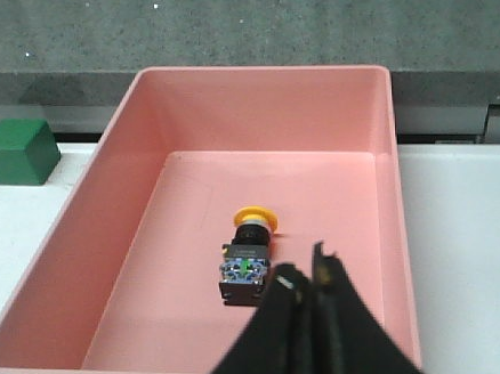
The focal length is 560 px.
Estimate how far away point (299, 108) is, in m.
0.553
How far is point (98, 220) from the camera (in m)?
0.442
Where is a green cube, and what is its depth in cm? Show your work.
Position in the image: (19, 152)
Opposite edges: (18, 183), (21, 118)
Size in pixels = sqrt((21 - 18)^2 + (183 - 118)^2) = 65 px
Physical size ≈ 6.6 cm
Depth = focal length * physical size / size in pixels = 560 * 6.6 / 65 = 56.9 cm
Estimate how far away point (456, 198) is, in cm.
53.1
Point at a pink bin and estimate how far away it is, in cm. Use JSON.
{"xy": [113, 324], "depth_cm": 43.7}
